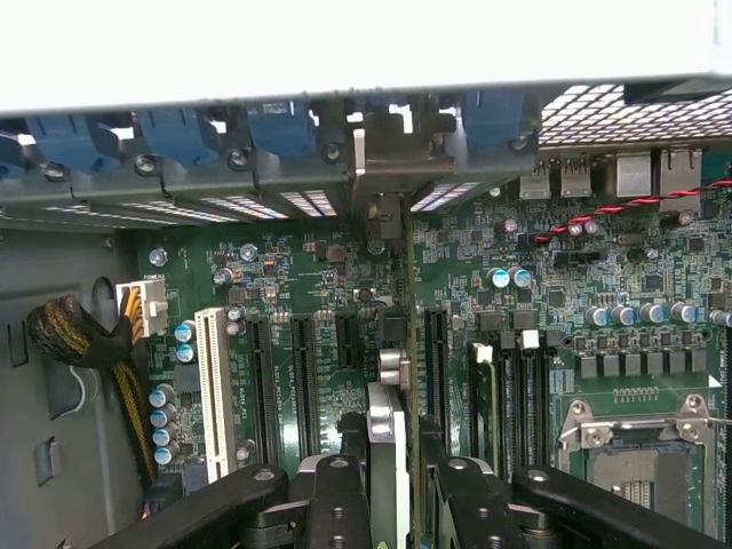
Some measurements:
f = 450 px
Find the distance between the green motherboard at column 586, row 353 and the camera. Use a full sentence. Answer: From where the picture was taken, the green motherboard at column 586, row 353 is about 21.3 cm away.
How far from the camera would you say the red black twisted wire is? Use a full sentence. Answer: The distance from the camera to the red black twisted wire is 19.0 cm.
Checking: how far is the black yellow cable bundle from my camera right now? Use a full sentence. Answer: Measured from the camera, the black yellow cable bundle is 14.1 cm away.
